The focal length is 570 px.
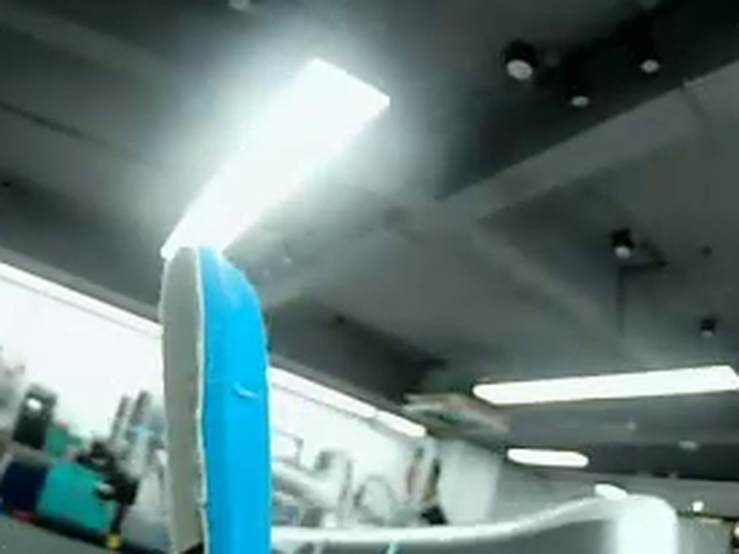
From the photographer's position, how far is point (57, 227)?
12.875 ft

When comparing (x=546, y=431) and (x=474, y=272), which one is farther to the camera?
(x=546, y=431)

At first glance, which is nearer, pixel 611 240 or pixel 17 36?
pixel 17 36

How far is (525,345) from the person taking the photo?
4.146 metres

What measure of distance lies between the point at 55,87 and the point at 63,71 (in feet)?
0.573

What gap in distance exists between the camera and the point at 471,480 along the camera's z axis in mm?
5094

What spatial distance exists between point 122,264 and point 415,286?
2.208 metres

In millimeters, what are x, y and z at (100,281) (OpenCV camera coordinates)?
(-1989, 0, 3914)

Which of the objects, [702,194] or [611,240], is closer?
[702,194]

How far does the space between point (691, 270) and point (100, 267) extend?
4.028 m

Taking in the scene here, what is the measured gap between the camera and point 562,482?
5.377m

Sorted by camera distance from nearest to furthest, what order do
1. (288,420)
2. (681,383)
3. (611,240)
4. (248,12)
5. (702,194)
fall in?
(248,12), (702,194), (611,240), (681,383), (288,420)

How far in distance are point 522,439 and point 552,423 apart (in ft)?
1.507

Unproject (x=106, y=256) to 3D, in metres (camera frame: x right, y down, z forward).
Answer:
(-1.997, -0.188, 4.030)

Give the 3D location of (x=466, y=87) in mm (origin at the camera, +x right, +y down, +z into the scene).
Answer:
(429, -787, 2272)

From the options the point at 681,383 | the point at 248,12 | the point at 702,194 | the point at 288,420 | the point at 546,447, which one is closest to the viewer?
the point at 248,12

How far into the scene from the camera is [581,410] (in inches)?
181.81

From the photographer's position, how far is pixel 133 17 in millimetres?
2183

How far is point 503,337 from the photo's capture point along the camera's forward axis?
4.109 meters

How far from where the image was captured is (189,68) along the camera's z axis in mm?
2427

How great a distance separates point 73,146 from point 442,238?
222.0 centimetres

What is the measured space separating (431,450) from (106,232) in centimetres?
342.7

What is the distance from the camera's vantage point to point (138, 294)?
4.011 meters
